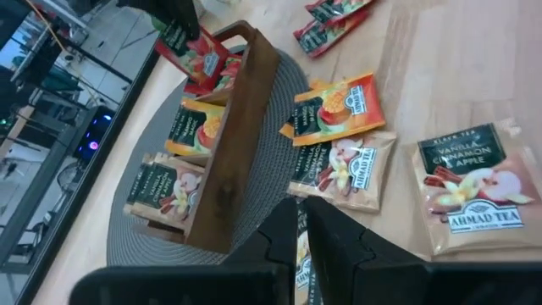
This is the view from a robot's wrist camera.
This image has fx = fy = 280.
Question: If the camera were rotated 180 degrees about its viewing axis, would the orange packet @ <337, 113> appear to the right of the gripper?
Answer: no

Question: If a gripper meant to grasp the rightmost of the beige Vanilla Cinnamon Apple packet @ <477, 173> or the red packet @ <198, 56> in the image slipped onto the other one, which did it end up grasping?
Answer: the red packet

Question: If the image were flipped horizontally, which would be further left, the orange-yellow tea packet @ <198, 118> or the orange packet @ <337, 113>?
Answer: the orange packet

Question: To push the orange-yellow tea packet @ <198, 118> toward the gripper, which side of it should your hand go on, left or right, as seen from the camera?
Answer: left

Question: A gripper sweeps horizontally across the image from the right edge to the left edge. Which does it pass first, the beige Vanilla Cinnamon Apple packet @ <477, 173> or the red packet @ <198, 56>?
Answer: the beige Vanilla Cinnamon Apple packet

